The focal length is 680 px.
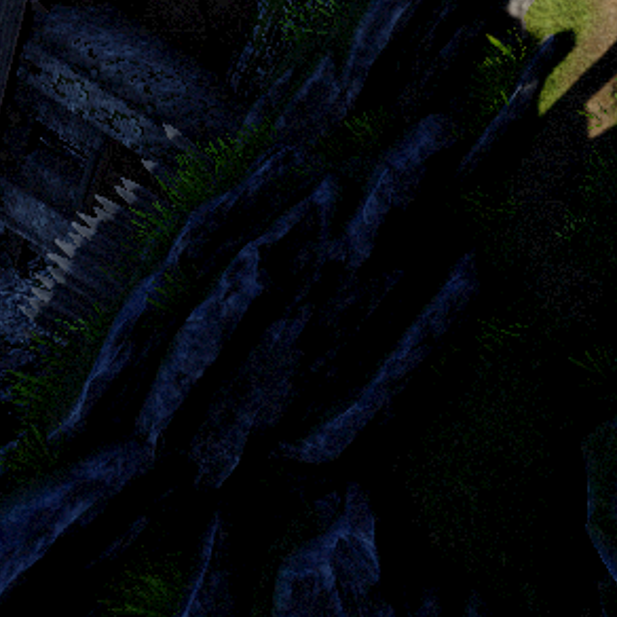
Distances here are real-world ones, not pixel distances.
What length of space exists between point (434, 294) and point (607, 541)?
466 cm

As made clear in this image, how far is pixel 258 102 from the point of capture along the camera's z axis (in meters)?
13.1

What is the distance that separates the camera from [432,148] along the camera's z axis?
10445mm

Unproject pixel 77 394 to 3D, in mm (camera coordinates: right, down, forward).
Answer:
(-3021, 1155, 9288)

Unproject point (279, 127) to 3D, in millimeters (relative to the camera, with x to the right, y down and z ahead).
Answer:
(-424, -3033, 11596)

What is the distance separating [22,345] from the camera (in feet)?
43.0

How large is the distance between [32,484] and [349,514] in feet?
13.7

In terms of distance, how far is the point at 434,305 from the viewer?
961cm

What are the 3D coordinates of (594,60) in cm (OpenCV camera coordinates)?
(442, -380, 1009)

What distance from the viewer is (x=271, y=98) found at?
12.8 m

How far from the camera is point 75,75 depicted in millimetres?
16551

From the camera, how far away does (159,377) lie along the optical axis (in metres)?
8.92

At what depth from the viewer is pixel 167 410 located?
883 cm

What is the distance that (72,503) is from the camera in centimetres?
861
